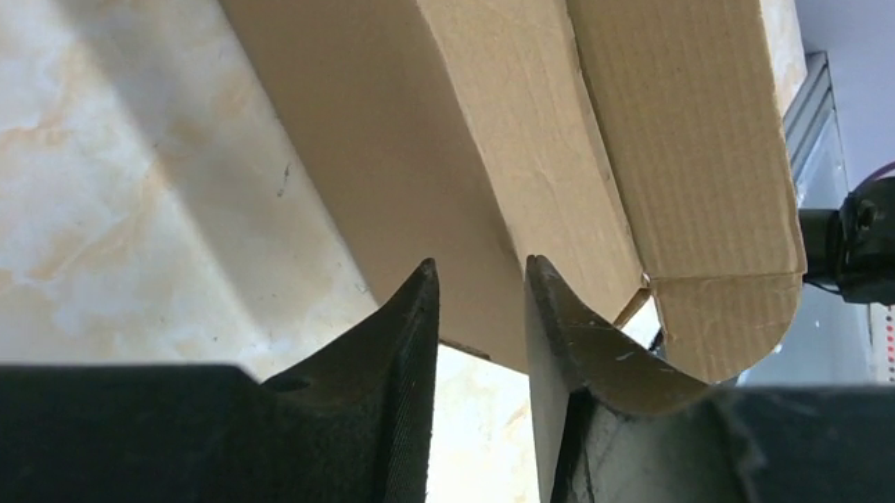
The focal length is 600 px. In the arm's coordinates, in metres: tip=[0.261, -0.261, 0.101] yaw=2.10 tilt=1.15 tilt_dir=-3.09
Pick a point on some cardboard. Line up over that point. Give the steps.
Cardboard: at (489, 157)
Where the gripper would land: (302, 260)
Error right in the image ≈ 0.003 m
Error up in the image ≈ 0.029 m
Image right, in the arm's axes = (cos(yaw), sin(yaw)) = (cos(2.10), sin(2.10)) = (-0.505, 0.863)
Image up, in the arm's axes = (-sin(yaw), cos(yaw)) = (-0.863, -0.505)
Move = error right × image right + error up × image up = 0.003 × (-0.505, 0.863) + 0.029 × (-0.863, -0.505) = (-0.027, -0.012) m
New position = tip + move = (0.261, -0.261) + (-0.027, -0.012) = (0.234, -0.273) m
Length of the move = √((-0.027)² + (-0.012)²) = 0.030 m
Lined up before moving (within 0.02 m)? 0.030 ≥ 0.02, so no
